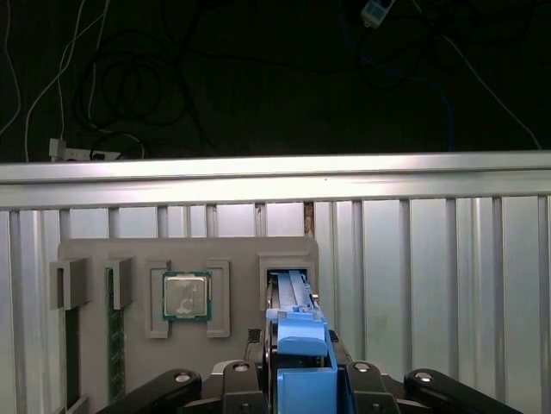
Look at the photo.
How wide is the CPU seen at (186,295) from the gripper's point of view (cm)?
around 3.6 cm
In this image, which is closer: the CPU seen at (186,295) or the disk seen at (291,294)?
the disk
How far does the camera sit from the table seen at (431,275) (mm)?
around 286 mm
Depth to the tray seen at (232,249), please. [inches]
around 10.6 in
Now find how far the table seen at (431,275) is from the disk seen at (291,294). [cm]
around 15.7 cm
